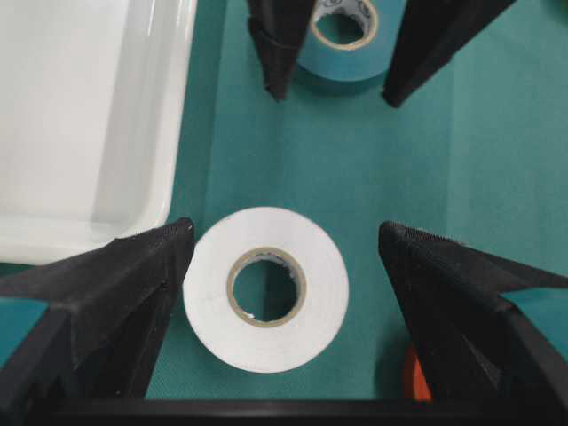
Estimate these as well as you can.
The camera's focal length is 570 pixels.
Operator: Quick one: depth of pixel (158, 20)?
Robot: 301 mm
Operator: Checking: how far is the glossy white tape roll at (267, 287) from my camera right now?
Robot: 275 mm
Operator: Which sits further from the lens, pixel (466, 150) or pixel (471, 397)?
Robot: Pixel (466, 150)
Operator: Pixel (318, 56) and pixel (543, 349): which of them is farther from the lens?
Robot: Pixel (318, 56)
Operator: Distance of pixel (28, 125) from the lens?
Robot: 282 mm
